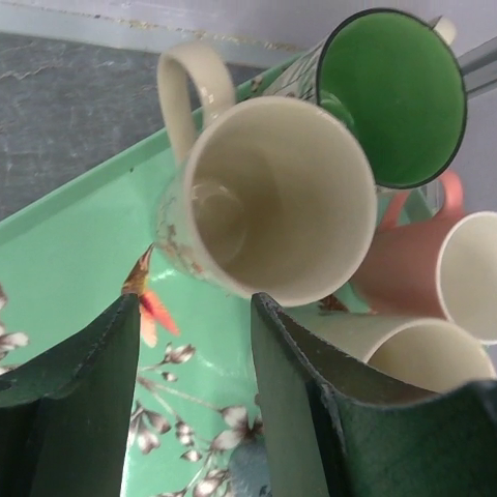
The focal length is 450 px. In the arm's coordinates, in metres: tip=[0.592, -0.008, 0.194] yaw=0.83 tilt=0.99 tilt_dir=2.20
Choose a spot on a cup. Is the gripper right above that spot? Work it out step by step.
Cup: pixel (267, 209)
Going straight down, the gripper lands at: (128, 292)
Gap right in the picture ≈ 0.082 m
Gap up in the picture ≈ 0.054 m
Picture right, in the arm's axes = (cos(yaw), sin(yaw)) = (cos(0.83), sin(0.83)) = (0.675, 0.738)
Picture up, in the arm's axes = (-sin(yaw), cos(yaw)) = (-0.738, 0.675)
Move = gap right · picture right + gap up · picture up = 0.082 · (0.675, 0.738) + 0.054 · (-0.738, 0.675) = (0.015, 0.097) m
Goal = tip + move = (0.592, -0.008) + (0.015, 0.097) = (0.607, 0.089) m
Length of the move = √(0.015² + 0.097²) = 0.098 m
Lined up (within 0.02 m)? 0.098 ≥ 0.02, so no
